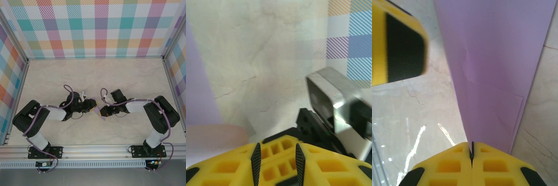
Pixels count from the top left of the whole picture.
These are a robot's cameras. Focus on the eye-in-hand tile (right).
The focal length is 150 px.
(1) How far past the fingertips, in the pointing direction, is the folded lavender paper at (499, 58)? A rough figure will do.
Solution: 0.03 metres
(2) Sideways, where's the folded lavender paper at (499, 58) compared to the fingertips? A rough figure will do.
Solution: Right 0.02 metres
